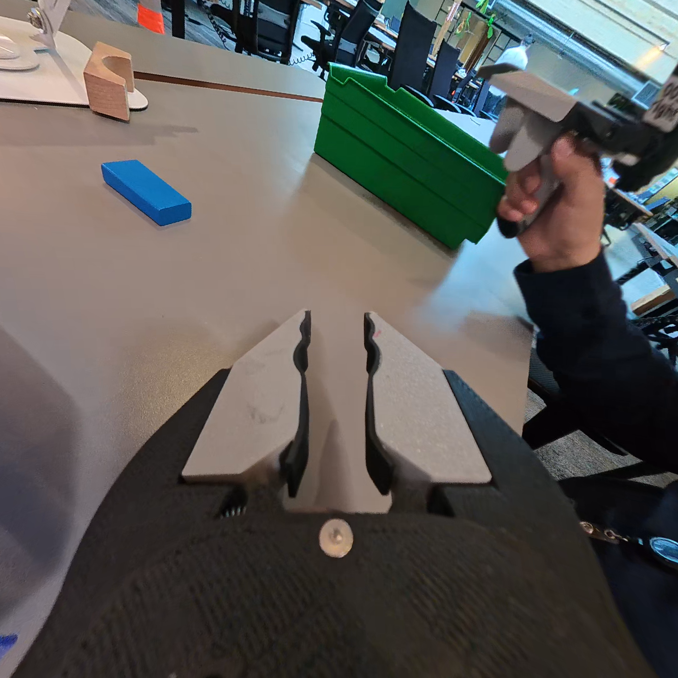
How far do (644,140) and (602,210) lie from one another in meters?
0.062

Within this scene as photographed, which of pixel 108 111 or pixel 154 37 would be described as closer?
pixel 108 111

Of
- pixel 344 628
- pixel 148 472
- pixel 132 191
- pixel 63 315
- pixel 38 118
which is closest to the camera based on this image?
pixel 344 628

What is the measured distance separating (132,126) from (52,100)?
59 millimetres

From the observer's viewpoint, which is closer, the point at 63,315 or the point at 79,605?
the point at 79,605

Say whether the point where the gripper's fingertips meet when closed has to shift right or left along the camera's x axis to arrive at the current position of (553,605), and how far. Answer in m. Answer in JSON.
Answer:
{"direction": "right", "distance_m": 0.032}

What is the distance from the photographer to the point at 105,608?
4.2 centimetres

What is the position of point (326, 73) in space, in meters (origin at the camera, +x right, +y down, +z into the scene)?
(-0.147, -3.197, 3.427)

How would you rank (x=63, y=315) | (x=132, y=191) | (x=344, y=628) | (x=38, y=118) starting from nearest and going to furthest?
(x=344, y=628)
(x=63, y=315)
(x=132, y=191)
(x=38, y=118)

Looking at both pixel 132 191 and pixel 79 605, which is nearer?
pixel 79 605

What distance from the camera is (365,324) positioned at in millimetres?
127

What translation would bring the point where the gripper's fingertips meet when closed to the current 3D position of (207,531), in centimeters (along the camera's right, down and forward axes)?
(-2.3, 4.8, -10.2)

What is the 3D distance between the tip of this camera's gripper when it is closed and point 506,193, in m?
0.270

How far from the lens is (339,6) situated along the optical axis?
304.2 centimetres

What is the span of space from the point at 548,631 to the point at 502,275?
490 mm

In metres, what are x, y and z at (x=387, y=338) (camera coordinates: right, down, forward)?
(0.019, 0.000, 0.111)

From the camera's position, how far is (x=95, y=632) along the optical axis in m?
0.040

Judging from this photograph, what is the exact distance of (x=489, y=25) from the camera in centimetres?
495.6

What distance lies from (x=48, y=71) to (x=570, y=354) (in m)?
0.625

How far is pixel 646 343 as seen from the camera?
12.47 inches

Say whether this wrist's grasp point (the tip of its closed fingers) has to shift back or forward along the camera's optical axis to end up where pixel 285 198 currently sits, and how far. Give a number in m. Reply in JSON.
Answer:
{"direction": "forward", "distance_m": 0.170}

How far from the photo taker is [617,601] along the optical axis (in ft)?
0.712

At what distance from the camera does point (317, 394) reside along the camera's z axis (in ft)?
0.628

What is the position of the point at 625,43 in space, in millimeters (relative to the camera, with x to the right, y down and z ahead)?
(4530, -4681, 4502)

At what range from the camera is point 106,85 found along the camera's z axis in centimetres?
25.8

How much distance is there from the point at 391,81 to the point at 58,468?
2.396m
